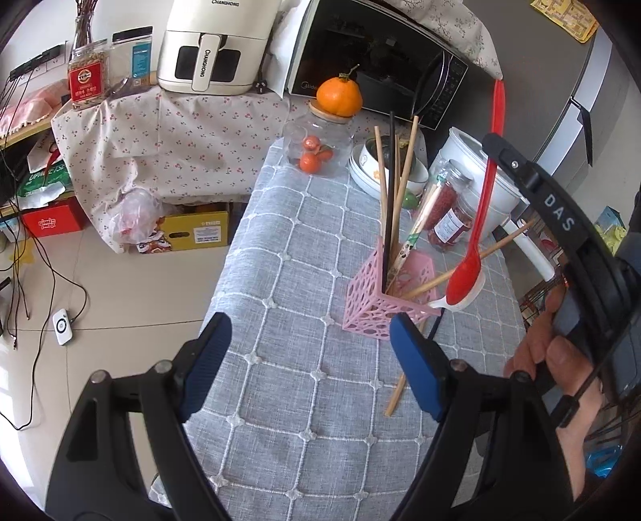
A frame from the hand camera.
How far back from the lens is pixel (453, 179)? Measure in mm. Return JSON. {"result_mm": 369}
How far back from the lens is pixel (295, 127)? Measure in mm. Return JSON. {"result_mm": 407}
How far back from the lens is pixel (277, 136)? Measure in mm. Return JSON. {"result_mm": 537}
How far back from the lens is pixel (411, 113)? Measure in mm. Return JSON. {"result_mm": 535}
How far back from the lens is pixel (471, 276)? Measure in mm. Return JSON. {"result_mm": 160}
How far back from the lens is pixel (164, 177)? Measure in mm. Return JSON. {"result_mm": 473}
